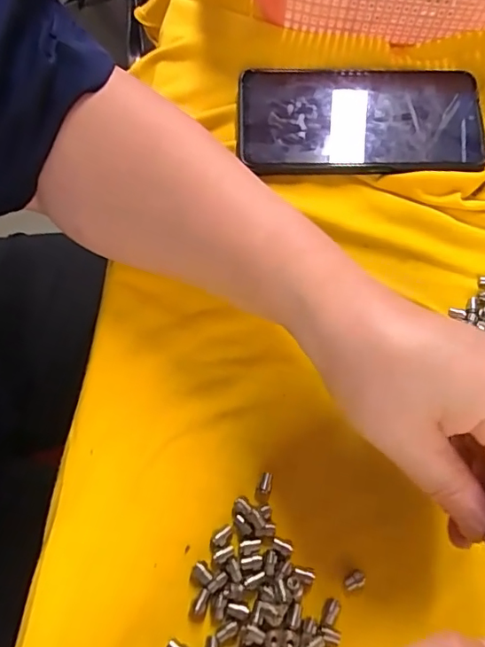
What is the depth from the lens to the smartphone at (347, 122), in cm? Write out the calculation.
Opposite edges: (237, 122), (482, 122)
Physical size parallel to the image plane ≈ 16.3 cm
Size in pixels = 482 - 237 = 245 px
Focal length ≈ 490 px
Depth = focal length * physical size / size in pixels = 490 * 16.3 / 245 = 32.6 cm
